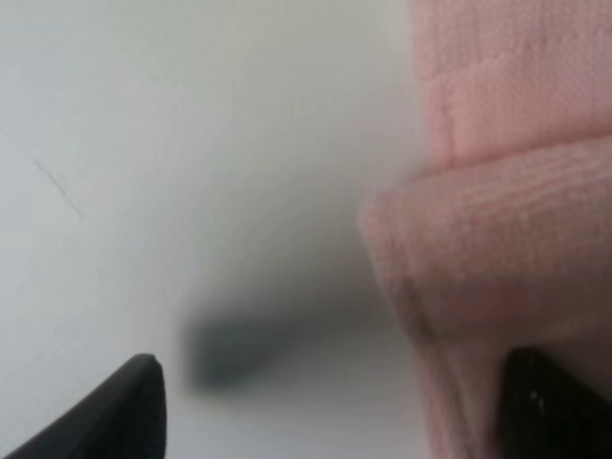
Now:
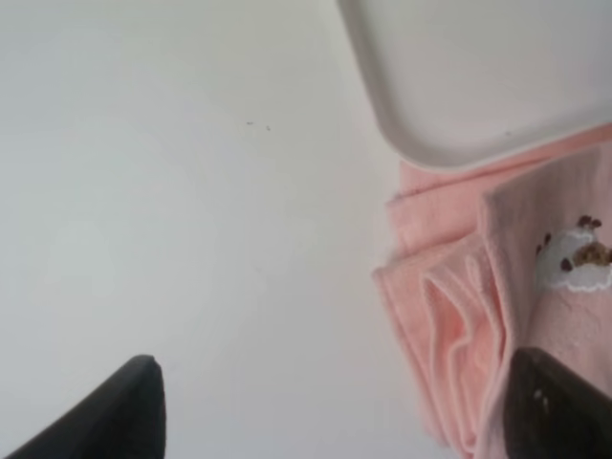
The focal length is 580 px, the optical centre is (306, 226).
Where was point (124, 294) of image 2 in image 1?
out of view
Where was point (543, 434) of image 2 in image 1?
on the gripper
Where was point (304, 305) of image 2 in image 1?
[155, 242]
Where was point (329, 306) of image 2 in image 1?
[217, 247]
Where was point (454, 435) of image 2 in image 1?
out of view
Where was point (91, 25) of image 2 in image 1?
out of view
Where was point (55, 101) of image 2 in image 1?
out of view
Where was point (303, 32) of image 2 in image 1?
out of view
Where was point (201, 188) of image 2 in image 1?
out of view
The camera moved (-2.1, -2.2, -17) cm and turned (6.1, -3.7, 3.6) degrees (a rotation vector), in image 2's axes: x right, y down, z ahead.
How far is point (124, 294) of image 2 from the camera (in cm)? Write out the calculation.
Match in image 1: out of view, so can't triangulate
Depth ~ 29.5 cm
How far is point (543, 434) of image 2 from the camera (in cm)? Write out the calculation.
Match in image 1: it moves with the camera, so can't triangulate
Depth ~ 9.5 cm
